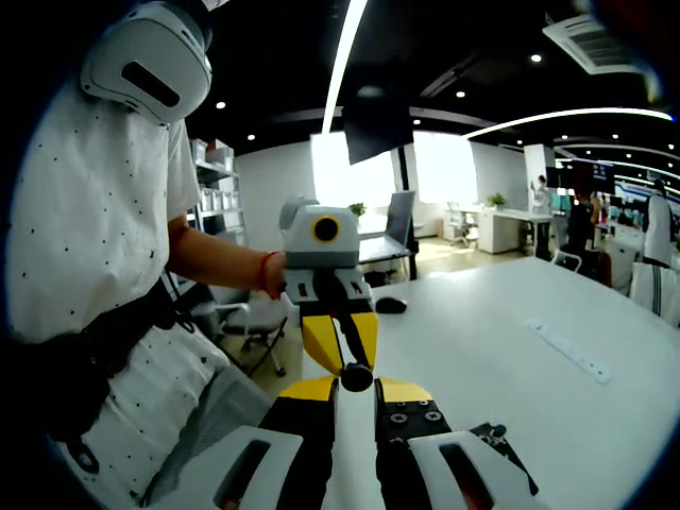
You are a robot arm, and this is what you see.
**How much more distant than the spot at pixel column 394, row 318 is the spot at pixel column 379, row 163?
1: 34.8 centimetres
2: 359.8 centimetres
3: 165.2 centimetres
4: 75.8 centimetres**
2

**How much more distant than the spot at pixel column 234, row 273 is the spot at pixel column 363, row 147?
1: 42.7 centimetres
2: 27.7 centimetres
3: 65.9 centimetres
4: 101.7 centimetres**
3

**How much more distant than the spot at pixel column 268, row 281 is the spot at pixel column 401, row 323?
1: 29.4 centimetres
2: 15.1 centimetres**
1

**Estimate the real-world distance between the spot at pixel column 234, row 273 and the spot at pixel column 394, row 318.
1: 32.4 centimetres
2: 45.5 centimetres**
2

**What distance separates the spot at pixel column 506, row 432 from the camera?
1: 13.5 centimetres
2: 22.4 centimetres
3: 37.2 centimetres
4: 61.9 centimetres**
2

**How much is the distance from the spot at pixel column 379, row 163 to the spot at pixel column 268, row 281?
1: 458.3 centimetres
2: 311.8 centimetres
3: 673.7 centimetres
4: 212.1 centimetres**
1

